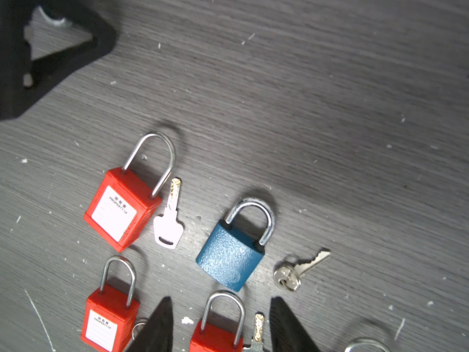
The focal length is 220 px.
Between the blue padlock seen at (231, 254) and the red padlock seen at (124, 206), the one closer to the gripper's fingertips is the blue padlock.
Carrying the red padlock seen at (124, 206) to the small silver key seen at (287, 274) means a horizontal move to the right in the frame.
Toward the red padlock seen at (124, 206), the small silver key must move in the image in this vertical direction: up.
